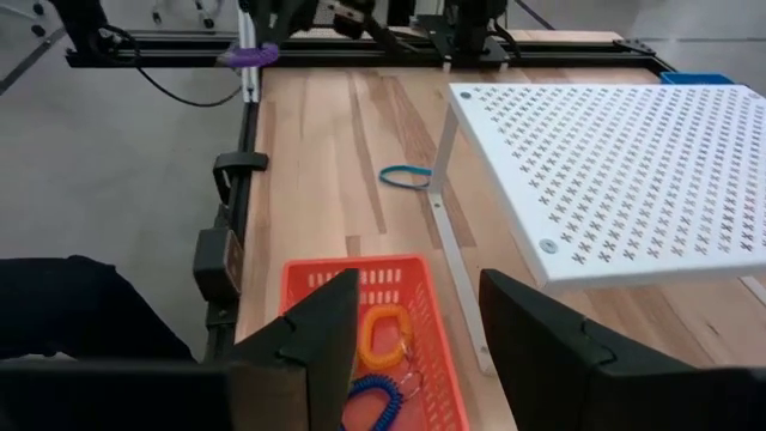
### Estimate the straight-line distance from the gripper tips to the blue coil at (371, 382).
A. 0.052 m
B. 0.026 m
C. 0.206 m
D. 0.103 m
C.

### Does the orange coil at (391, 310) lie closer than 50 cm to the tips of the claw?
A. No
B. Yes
B.

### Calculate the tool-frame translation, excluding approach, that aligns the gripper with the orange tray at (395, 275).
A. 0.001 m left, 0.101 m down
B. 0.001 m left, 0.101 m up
A.

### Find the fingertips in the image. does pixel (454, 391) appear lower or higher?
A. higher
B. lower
B.

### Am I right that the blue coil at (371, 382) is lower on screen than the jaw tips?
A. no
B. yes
B.

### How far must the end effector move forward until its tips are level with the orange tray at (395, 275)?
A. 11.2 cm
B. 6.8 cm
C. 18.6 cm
C.

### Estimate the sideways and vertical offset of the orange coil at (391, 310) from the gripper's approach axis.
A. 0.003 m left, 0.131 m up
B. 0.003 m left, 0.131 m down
B.

